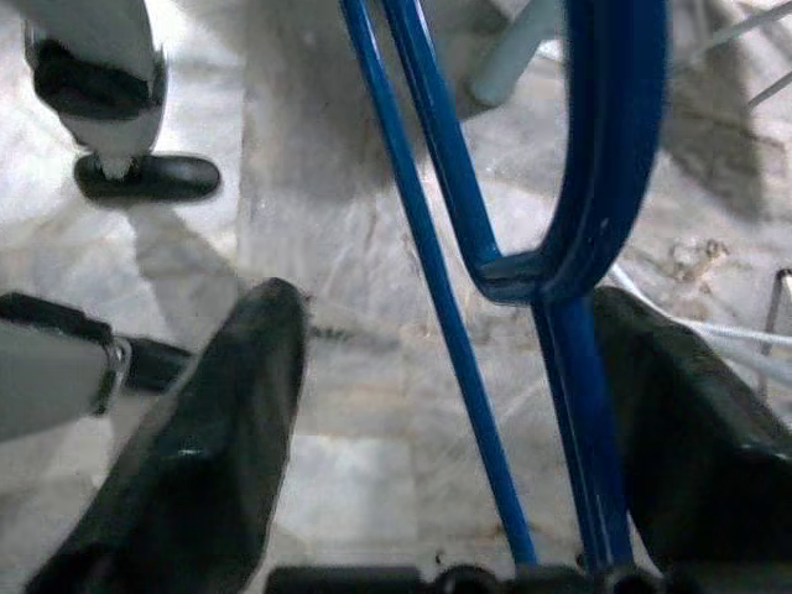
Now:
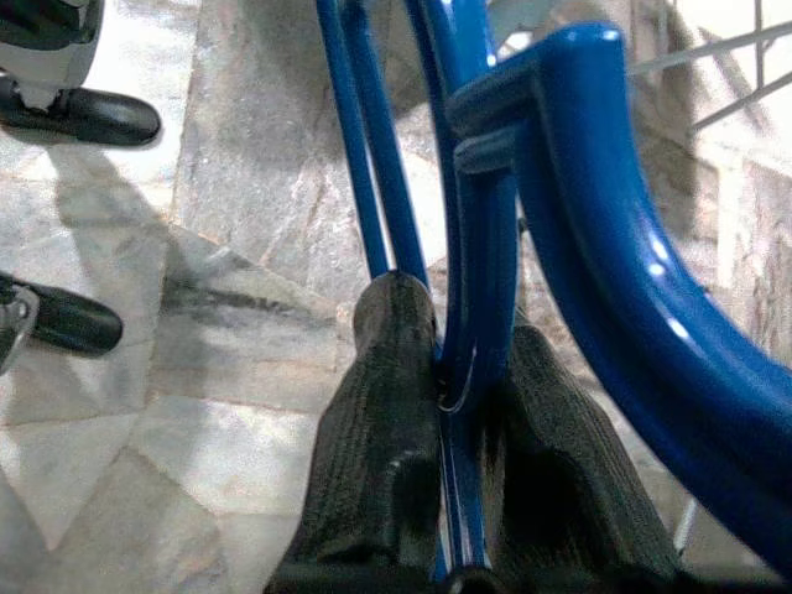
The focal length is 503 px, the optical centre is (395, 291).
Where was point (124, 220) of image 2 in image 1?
[196, 268]
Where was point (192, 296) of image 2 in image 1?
hidden
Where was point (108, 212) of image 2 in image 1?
[181, 262]
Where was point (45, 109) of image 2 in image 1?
[121, 178]
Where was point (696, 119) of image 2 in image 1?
[749, 96]
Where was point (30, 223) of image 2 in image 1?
[116, 280]
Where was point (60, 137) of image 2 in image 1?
[135, 200]
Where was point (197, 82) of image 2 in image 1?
[249, 133]
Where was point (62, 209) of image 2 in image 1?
[142, 265]
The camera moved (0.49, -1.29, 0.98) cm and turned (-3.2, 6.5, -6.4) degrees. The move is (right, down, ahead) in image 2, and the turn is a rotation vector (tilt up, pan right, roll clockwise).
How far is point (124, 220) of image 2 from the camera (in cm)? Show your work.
Match in image 1: (196, 268)
Lens distortion: small
Corrected for the turn = (196, 268) rotated by (3.2, -6.5, 6.4) degrees = (131, 211)
Disparity in y = 211 - 220 = -9 px, too small to triangulate
Estimated depth ~ 66.2 cm
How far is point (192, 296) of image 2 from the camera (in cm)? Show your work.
Match in image 1: hidden, so can't triangulate
Estimated depth ~ 69.1 cm
